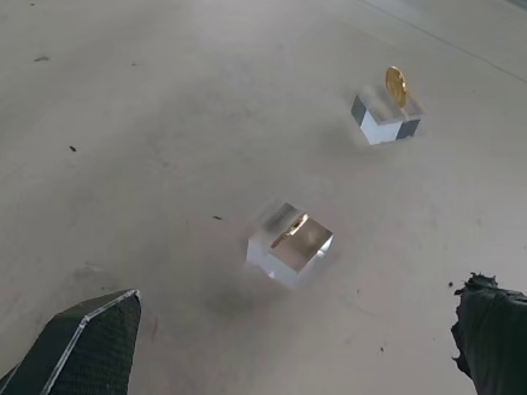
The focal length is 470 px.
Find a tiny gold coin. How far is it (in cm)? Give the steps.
Location: (396, 82)
Edge pixels: (391, 68), (402, 106)
Span in the image = √((402 − 391)² + (106 − 68)²) = 40 px
Real span ≈ 2.1 cm
Depth = focal length × real span / span in the image = 470 × 2.1 / 40 = 24.7 cm
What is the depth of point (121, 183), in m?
0.230
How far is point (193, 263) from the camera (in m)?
0.210
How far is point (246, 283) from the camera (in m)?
0.207
